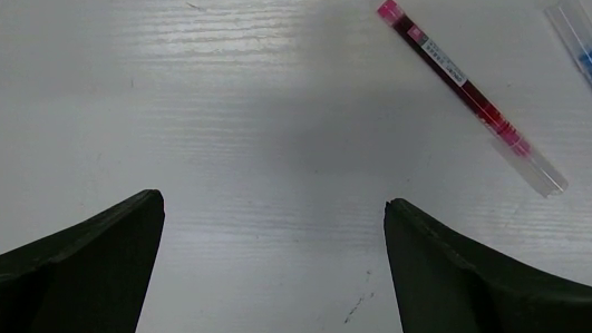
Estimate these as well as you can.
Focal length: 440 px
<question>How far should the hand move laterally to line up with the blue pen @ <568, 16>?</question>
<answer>Around 14.8 cm to the right.</answer>
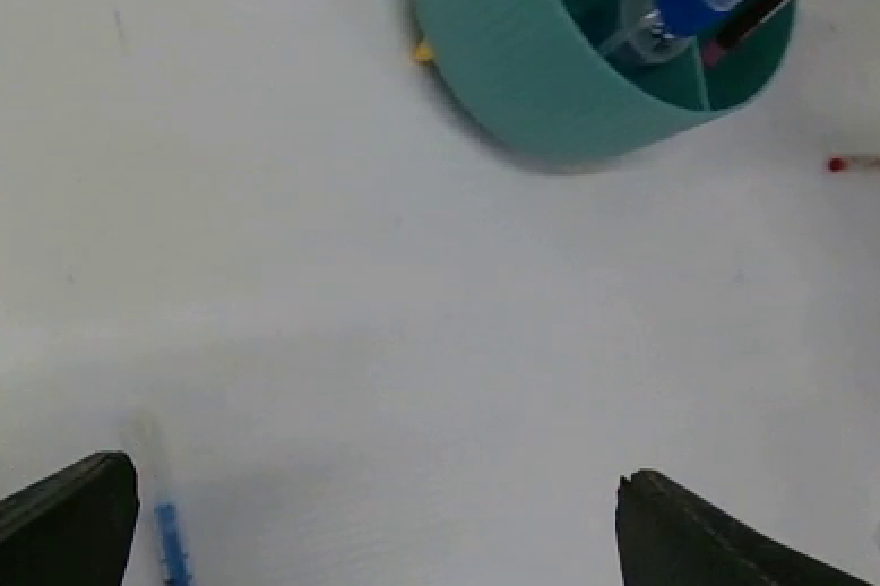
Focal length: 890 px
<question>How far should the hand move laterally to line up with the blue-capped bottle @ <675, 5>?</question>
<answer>Around 9.3 cm to the right.</answer>
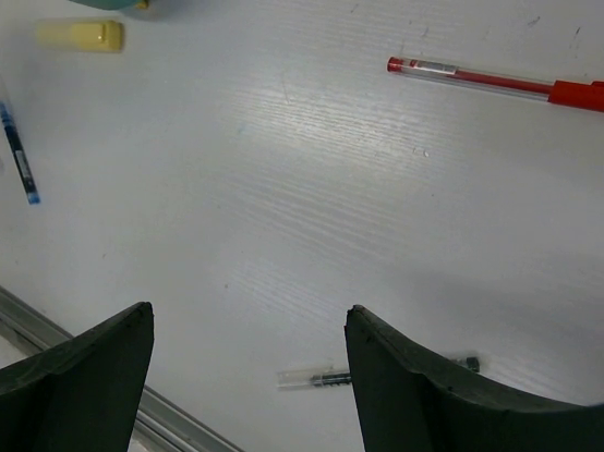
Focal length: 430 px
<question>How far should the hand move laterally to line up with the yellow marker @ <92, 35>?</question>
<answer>Around 13.9 cm to the left.</answer>
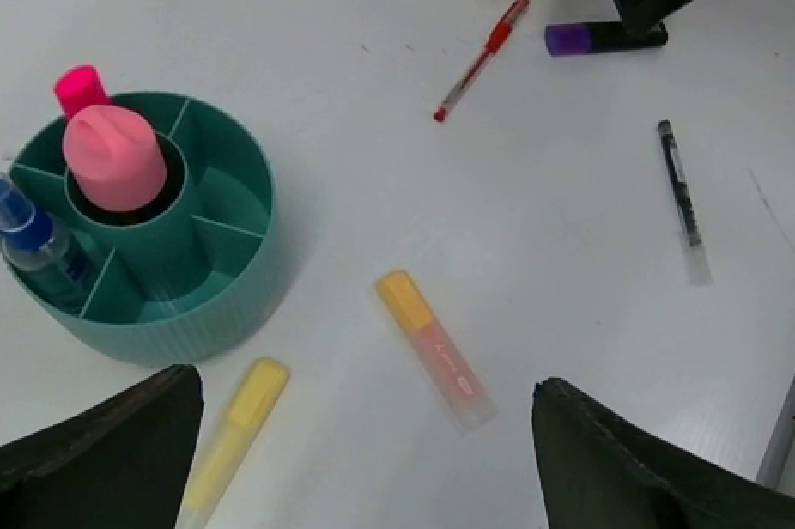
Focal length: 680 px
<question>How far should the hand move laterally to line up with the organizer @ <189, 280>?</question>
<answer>Around 11.8 cm to the left.</answer>
